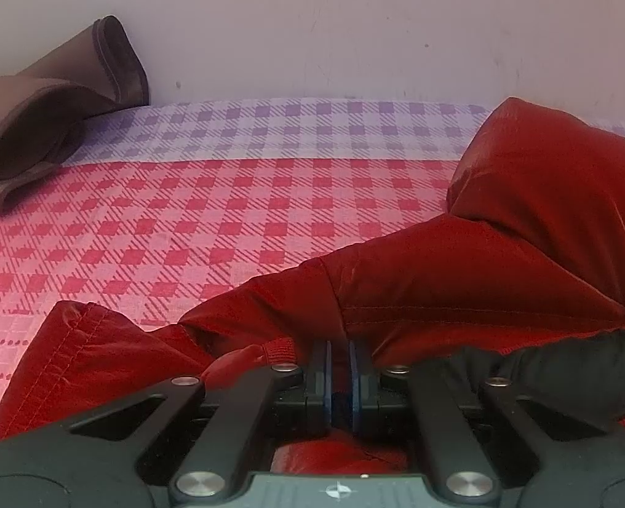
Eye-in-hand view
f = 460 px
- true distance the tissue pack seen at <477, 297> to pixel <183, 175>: No tissue pack in this image
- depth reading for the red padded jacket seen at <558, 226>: 16.0 cm
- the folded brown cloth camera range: 28.7 cm
